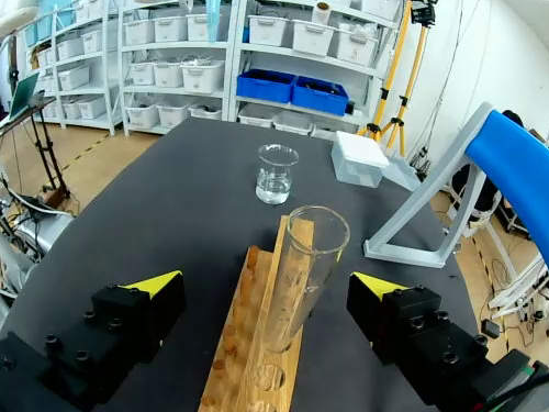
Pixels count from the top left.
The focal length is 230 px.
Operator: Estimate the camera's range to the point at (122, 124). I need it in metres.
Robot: Around 2.218 m.
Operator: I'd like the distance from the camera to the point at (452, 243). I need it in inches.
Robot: Around 11.4 in.
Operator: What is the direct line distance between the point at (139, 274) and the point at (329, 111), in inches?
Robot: Around 65.6 in.
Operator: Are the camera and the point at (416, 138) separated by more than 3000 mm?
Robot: No.
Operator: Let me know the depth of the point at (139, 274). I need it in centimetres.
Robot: Around 25.3 cm.
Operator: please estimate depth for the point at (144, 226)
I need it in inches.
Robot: Around 12.2 in.
